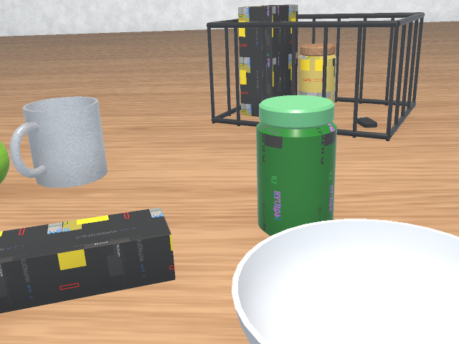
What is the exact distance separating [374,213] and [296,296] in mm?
180

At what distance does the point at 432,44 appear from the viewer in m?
1.767

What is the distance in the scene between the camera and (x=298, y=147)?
36.6cm

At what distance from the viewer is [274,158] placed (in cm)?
37.6

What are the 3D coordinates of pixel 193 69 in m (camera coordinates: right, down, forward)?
(-0.102, -0.296, 1.384)

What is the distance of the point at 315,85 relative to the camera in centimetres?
79.9

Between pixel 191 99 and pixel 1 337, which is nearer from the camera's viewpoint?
pixel 1 337

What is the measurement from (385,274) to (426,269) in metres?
0.025

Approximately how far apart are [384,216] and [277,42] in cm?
41.8

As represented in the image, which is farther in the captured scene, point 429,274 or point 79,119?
point 79,119

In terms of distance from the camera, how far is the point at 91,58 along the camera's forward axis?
1.739m

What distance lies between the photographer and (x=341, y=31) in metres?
2.492

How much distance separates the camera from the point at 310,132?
1.198ft

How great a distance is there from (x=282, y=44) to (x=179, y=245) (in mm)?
486

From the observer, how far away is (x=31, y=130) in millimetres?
508

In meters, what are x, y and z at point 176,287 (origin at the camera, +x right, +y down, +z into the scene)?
(-0.038, 0.083, 0.345)
